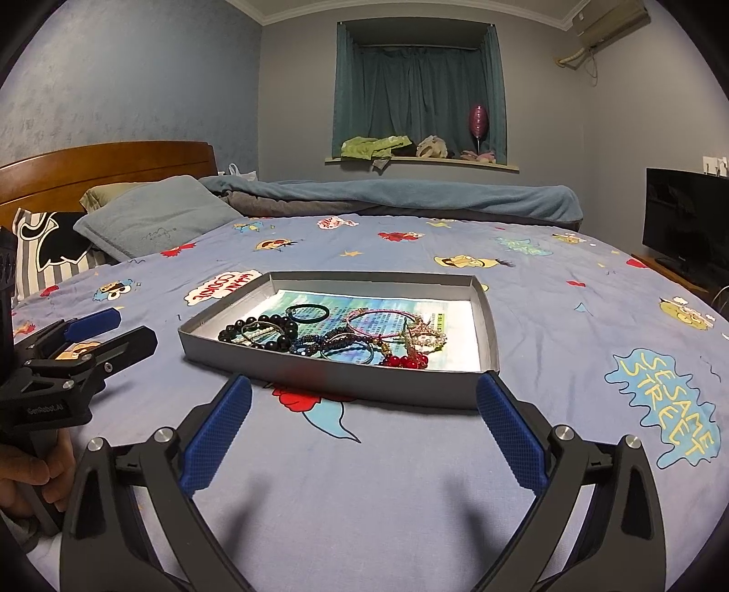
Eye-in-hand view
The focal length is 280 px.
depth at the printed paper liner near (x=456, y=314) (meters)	0.309
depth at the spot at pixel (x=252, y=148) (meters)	2.077
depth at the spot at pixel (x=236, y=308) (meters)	0.337
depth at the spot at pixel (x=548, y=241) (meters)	0.675
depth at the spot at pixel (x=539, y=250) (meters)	0.578
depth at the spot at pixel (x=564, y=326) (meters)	0.260
